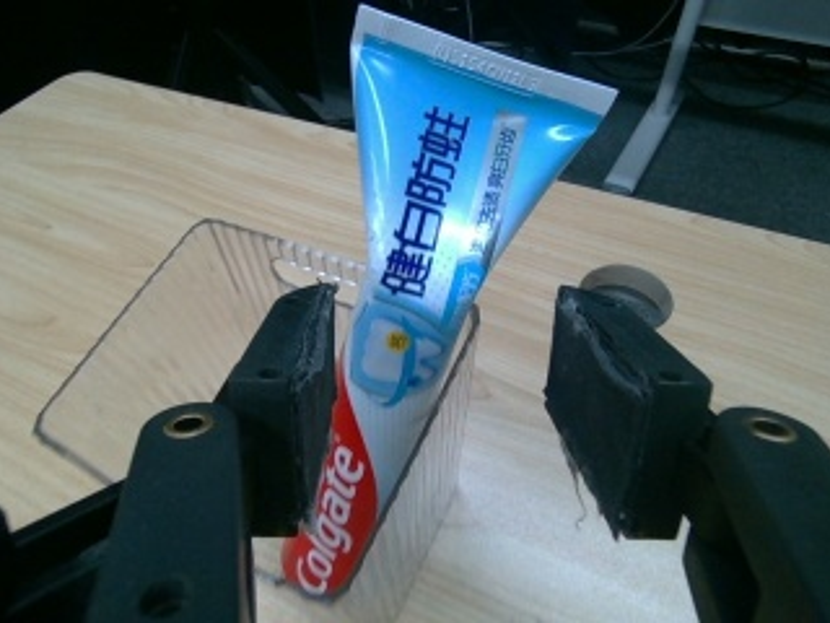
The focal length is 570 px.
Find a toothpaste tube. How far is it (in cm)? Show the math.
Position in the image: (478, 123)
Edge pixels: (305, 589), (487, 51)
Span in pixels = sqrt((487 - 305)^2 + (589 - 51)^2) = 568 px
Actual span: about 13.1 cm
Depth = focal length * actual span / span in pixels = 570 * 13.1 / 568 = 13.1 cm
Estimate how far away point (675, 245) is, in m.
0.333
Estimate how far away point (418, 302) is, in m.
0.129
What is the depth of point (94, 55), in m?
1.149
